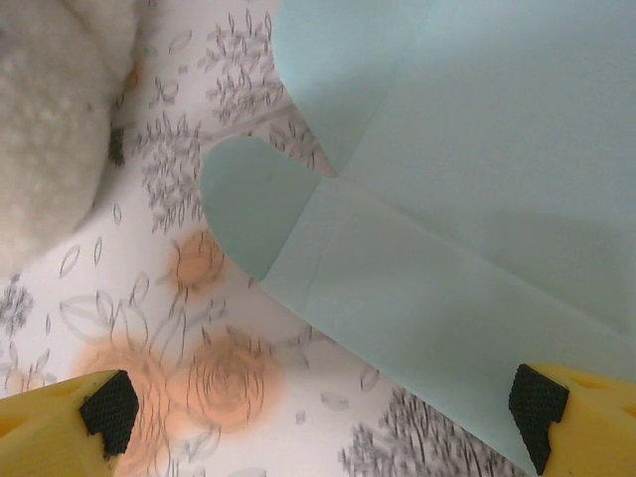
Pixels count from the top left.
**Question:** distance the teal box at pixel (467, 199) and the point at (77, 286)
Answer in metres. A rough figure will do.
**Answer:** 0.14

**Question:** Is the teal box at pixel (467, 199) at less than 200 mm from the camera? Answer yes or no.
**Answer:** Yes.

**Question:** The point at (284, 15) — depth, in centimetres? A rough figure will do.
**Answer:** 13

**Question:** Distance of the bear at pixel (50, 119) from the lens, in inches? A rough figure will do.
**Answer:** 4

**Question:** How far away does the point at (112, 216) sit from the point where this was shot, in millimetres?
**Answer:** 141

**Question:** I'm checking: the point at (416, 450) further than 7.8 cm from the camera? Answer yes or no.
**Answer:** Yes.

